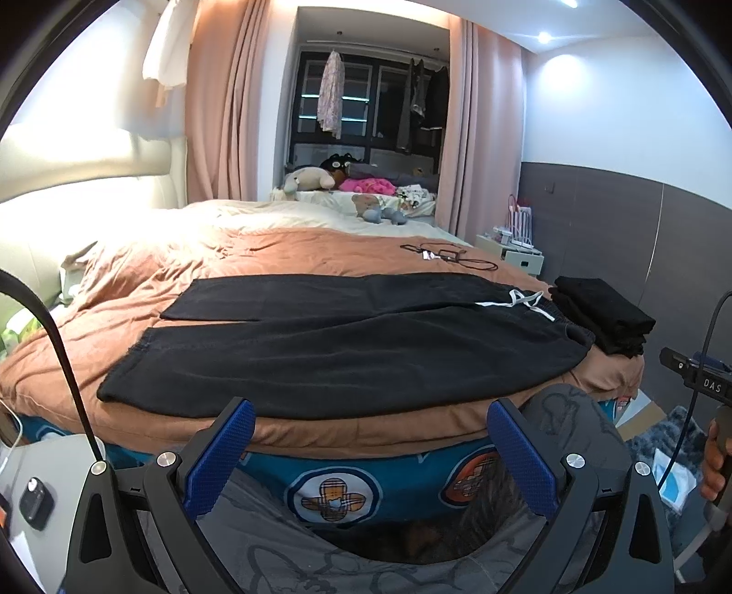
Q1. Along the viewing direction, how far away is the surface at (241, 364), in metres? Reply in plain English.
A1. The camera sees the surface at (241, 364) at a depth of 0.368 metres.

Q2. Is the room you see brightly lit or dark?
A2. Brightly lit

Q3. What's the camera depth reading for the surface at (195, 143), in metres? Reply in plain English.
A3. In this image, the depth of the surface at (195, 143) is roughly 1.341 metres.

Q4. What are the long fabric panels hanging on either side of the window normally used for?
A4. Covering the window

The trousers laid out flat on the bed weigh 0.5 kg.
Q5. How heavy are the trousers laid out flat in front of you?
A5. 0.5 kg

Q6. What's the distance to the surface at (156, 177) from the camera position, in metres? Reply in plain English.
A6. Relative to the camera, the surface at (156, 177) sits at a depth of 1.157 metres.

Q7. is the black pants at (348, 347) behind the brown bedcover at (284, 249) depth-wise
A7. No

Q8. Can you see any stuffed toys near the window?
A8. Yes, there are some

